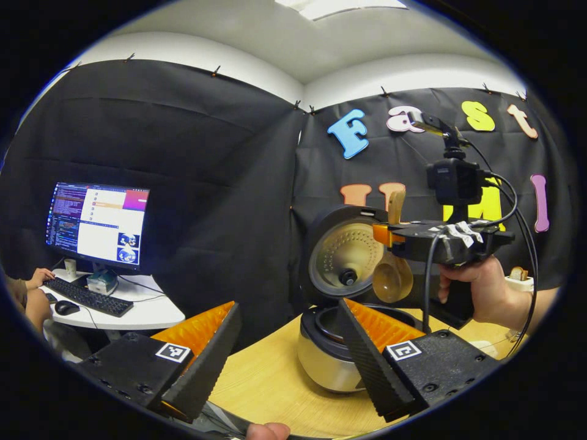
How do the rice cooker @ (324, 361) and the point at (227, 111) compare, which is closer to the camera?

In this photo, of the rice cooker @ (324, 361) and the point at (227, 111), the one closer to the camera is the rice cooker @ (324, 361).

Depth to the white desk @ (147, 311), please. In centimeters, please.

The white desk @ (147, 311) lies at roughly 36.2 cm from the camera.

So how far away from us is the point at (195, 203) in this picture? In centimeters, please.

The camera is separated from the point at (195, 203) by 77.6 cm.

distance the rice cooker @ (324, 361) and the white desk @ (147, 311)
In centimeters, please.

As the crow flies, the rice cooker @ (324, 361) to the white desk @ (147, 311) is 47.3 cm.

From where this photo was taken, how far away is the point at (348, 317)? In centimeters, please.

The range from the camera to the point at (348, 317) is 11.6 cm.

Which sits further from the lens, the point at (323, 253) or the point at (295, 153)?

Of the pair the point at (295, 153) and the point at (323, 253), the one farther out is the point at (295, 153).

Compute the depth of the point at (291, 176) in camera coordinates. In centimeters, please.

From the viewpoint of this photo, the point at (291, 176) is 110.5 cm away.

Please tell me the depth of the point at (347, 273) as seen from the camera. In centimeters, please.

The point at (347, 273) has a depth from the camera of 38.7 cm.

